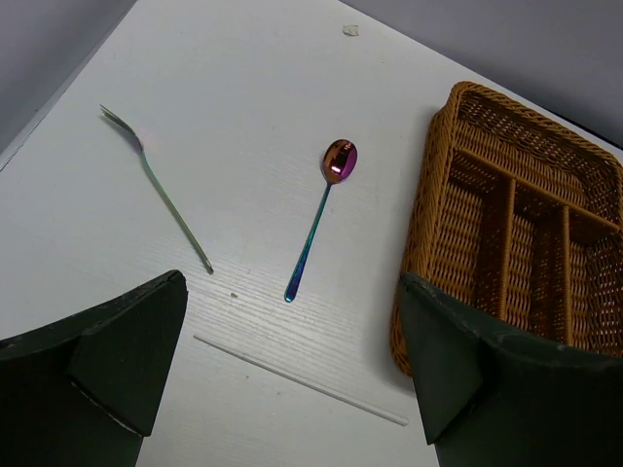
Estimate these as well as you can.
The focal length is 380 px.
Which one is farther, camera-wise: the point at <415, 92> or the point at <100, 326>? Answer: the point at <415, 92>
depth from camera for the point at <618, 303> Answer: 47.8 cm
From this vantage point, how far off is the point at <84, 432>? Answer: 8.2 cm
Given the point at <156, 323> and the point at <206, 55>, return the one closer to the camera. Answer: the point at <156, 323>
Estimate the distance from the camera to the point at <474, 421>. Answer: 8.2 cm
